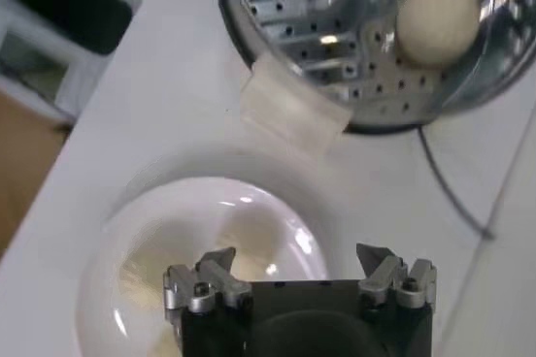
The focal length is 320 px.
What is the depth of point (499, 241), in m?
0.501
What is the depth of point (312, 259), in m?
0.435
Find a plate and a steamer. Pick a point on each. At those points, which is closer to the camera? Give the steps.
Plate: pixel (140, 243), depth ≈ 40.4 cm
Steamer: pixel (365, 88), depth ≈ 31.1 cm
Comparison: 31.1 < 40.4
Answer: steamer
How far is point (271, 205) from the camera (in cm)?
42.5
